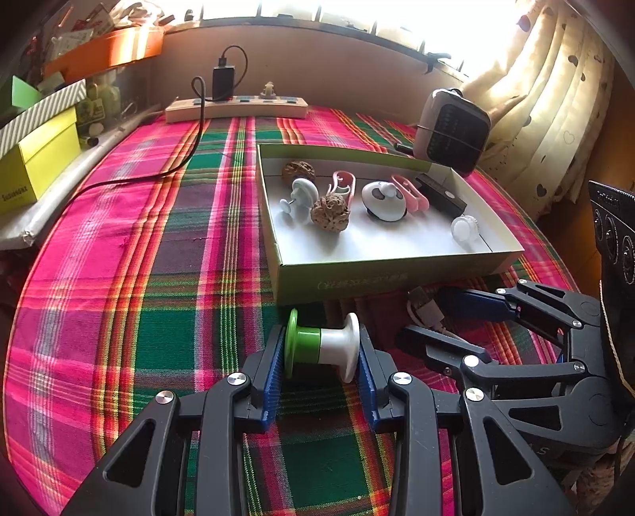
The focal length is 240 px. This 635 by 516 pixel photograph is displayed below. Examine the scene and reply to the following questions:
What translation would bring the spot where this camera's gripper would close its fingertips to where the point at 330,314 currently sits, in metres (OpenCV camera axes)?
(0.008, -0.009, 0.013)

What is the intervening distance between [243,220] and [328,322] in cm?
10.1

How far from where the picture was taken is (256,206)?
191mm

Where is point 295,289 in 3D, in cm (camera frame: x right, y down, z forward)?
(-1.1, 1.0, 12.6)

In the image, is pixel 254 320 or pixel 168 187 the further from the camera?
pixel 168 187

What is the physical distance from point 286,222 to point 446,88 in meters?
0.67

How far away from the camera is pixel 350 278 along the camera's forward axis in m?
0.13

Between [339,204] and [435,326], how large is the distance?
0.11m

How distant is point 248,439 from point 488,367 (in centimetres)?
11.4

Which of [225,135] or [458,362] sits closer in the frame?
[458,362]

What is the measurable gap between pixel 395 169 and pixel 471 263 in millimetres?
142

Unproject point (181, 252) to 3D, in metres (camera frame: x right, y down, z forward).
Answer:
(-0.093, -0.012, 0.149)

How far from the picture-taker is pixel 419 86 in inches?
18.49

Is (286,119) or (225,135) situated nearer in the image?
(225,135)

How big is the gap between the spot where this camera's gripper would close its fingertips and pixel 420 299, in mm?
76

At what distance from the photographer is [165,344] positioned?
11.0 centimetres

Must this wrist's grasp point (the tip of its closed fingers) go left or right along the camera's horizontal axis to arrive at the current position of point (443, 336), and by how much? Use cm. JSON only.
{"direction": "right", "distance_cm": 6.6}

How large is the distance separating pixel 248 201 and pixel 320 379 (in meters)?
0.15

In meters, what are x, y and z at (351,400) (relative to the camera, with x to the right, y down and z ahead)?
(0.017, 0.067, 0.113)

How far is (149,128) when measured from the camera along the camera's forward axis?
0.956ft

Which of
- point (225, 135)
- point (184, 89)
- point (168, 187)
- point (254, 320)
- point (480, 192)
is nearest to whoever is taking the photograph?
point (254, 320)

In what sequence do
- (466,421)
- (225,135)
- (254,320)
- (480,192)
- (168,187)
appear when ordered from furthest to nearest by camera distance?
(480,192), (225,135), (168,187), (254,320), (466,421)

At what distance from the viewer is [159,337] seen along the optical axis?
0.11 m

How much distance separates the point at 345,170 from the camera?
0.23m

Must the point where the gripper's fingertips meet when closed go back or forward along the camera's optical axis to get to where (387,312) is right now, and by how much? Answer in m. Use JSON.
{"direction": "forward", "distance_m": 0.020}

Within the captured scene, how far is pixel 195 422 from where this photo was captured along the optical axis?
0.203 feet

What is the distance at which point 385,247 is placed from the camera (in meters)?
0.19
